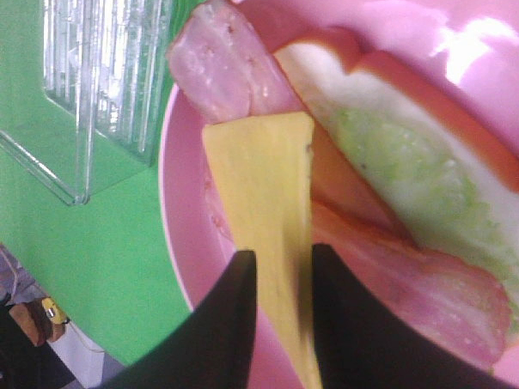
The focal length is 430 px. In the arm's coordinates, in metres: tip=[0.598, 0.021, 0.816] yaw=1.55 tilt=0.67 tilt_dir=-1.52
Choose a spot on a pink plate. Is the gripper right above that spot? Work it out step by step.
Pink plate: pixel (474, 33)
Going straight down, the gripper lands at: (334, 230)
Offset right in the picture ~ 0.024 m
Offset up in the picture ~ 0.063 m
Picture right, in the arm's axes = (cos(yaw), sin(yaw)) = (cos(1.55), sin(1.55)) = (0.021, 1.000)
Picture up, in the arm's axes = (-sin(yaw), cos(yaw)) = (-1.000, 0.021)
Move = offset right * picture right + offset up * picture up = 0.024 * (0.021, 1.000) + 0.063 * (-1.000, 0.021) = (-0.062, 0.025) m
New position = tip + move = (0.598, 0.021) + (-0.062, 0.025) = (0.536, 0.046) m
Distance to move = sqrt((-0.062)**2 + 0.025**2) = 0.067 m
Lined up (within 0.02 m)? 0.067 >= 0.02, so no
